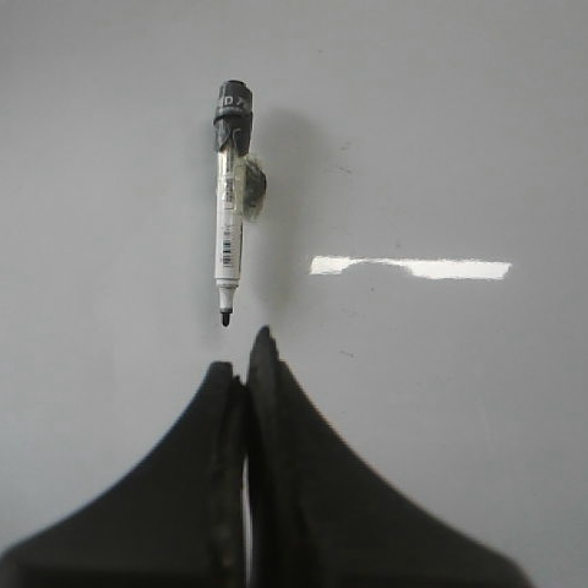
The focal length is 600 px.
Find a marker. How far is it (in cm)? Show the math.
Position in the image: (232, 121)
Edges: (232, 81), (232, 305)
Size in pixels = 305 − 81 = 224 px
Actual size ≈ 12.2 cm
Depth = focal length × actual size / size in pixels = 600 × 12.2 / 224 = 32.7 cm
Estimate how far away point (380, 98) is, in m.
0.362
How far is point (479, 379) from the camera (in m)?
0.342
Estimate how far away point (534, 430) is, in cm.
33.9
